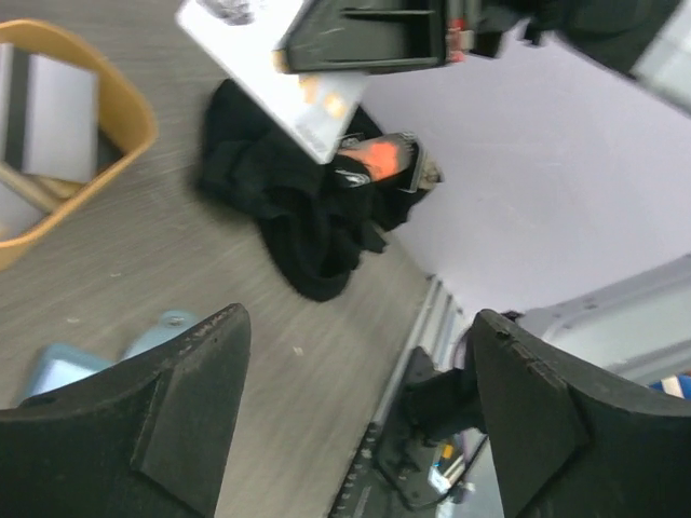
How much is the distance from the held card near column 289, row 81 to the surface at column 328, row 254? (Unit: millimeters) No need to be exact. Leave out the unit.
294

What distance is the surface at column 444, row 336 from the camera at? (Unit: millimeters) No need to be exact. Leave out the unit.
676

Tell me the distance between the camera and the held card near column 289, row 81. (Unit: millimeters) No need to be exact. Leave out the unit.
195

